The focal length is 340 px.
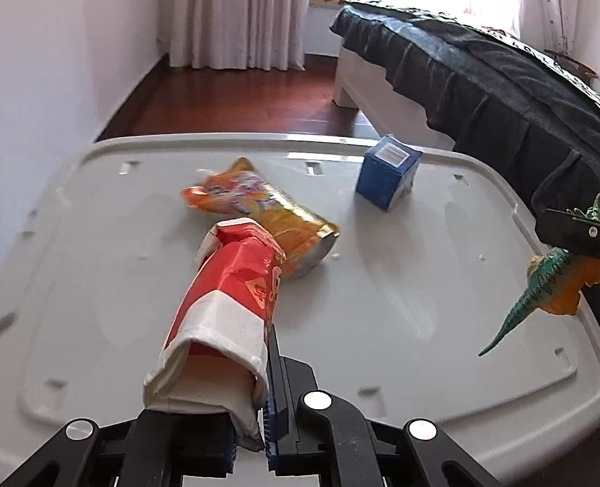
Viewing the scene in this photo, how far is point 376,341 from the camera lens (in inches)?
9.93

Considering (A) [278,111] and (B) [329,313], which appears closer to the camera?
(B) [329,313]

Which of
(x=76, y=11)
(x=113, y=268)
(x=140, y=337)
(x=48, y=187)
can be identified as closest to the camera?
(x=140, y=337)

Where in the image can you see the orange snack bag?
(269, 224)

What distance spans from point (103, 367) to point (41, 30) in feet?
2.694

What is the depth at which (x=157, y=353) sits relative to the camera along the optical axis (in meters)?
0.217

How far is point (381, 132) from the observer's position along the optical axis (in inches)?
42.88

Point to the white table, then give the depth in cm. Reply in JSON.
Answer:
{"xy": [441, 338], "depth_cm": 26.0}

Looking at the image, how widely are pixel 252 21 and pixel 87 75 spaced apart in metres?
1.185

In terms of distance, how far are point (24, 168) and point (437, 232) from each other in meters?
0.800

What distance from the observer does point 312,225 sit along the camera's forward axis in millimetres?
286

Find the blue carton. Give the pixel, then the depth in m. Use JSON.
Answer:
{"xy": [387, 171], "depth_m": 0.342}

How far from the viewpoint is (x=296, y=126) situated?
136.0cm

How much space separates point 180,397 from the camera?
6.4 cm

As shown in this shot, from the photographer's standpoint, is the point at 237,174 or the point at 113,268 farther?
the point at 237,174

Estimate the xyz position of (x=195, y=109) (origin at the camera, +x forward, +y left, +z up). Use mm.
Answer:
(1396, 456, 617)

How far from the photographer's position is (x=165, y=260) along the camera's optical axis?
11.00 inches

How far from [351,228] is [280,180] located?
103 millimetres

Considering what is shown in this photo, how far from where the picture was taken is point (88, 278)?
0.250 metres

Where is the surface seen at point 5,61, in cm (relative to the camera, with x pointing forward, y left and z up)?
(40.2, 56.8, 38.5)

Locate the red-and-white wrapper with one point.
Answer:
[226,316]
